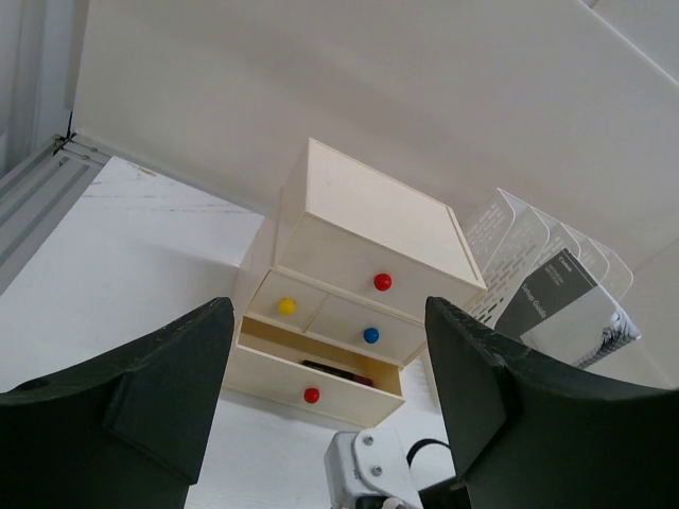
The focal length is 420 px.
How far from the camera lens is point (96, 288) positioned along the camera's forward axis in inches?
19.34

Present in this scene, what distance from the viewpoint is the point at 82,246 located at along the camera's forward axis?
52.5 centimetres

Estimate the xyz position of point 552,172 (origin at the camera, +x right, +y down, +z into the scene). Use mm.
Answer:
(396, -166, 777)

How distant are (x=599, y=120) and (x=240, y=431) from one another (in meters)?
0.76

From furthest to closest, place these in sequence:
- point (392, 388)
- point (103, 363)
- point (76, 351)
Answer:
point (392, 388) → point (76, 351) → point (103, 363)

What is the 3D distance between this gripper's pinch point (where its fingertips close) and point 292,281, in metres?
0.30

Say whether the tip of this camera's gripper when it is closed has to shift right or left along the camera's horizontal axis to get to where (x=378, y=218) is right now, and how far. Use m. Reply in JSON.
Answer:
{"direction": "right", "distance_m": 0.045}

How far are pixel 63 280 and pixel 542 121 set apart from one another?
2.489ft

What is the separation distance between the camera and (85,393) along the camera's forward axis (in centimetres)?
6.7

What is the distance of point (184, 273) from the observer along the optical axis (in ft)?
1.90

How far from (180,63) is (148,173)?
7.33 inches

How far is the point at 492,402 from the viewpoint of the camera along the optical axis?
0.271 ft

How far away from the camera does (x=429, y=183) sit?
0.78m

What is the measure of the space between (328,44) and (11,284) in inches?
20.40

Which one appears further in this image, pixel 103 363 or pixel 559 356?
pixel 559 356

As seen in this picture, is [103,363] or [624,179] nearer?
[103,363]

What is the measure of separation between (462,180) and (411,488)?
64.1 centimetres

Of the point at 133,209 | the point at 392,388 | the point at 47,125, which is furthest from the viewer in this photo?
the point at 47,125

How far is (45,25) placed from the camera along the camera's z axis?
663 millimetres

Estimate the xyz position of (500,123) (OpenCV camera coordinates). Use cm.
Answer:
(27.2, -23.6, 71.2)

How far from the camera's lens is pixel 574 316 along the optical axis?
0.66 m

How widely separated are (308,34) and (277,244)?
0.36m

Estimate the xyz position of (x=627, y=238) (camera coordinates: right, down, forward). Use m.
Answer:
(0.614, -0.048, 0.885)

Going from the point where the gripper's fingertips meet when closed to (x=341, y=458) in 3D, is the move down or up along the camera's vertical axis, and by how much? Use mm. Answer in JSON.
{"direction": "down", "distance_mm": 98}

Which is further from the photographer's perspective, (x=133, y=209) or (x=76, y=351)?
(x=133, y=209)

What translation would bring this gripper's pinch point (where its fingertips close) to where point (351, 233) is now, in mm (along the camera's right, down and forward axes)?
(15, -42, 259)

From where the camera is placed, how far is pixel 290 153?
28.66 inches
